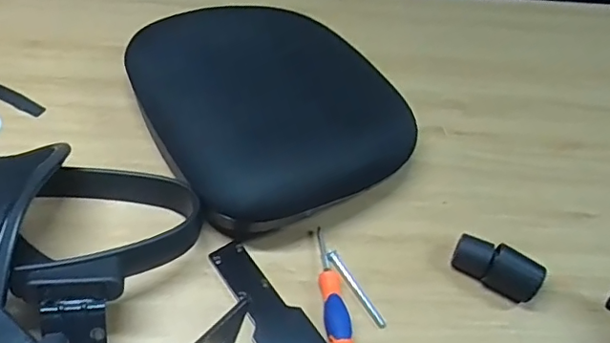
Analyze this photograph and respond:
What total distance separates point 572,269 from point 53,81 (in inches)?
35.14

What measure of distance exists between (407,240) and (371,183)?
0.10 meters

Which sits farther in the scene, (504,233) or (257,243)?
(504,233)

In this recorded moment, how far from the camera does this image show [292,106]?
0.90 metres

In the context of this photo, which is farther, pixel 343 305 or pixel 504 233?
pixel 504 233

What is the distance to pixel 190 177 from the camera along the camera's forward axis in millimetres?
798

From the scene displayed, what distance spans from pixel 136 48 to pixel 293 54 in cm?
27.3

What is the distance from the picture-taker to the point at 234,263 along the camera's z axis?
0.75 m

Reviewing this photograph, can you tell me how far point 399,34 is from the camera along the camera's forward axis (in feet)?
3.91

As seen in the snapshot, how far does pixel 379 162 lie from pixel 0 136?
0.63 m

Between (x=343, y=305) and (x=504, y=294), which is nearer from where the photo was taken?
(x=343, y=305)

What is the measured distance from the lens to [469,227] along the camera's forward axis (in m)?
0.85

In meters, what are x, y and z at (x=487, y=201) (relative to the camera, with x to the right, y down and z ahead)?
(0.280, 0.046, 0.902)

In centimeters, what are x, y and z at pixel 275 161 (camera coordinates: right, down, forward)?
(-4.8, -1.5, 84.5)

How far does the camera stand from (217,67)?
2.994 feet

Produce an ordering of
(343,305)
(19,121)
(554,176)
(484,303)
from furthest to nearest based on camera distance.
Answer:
(554,176)
(19,121)
(484,303)
(343,305)

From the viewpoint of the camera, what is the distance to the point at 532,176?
0.97m

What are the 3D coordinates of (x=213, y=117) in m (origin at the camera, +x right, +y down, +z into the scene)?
(-0.147, -0.086, 0.848)

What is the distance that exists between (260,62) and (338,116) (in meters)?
0.17

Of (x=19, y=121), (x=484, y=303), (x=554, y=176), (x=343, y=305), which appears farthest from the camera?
(x=554, y=176)

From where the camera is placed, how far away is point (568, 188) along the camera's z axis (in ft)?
3.12

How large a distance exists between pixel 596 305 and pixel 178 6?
871 mm

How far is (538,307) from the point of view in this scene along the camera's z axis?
0.81 metres
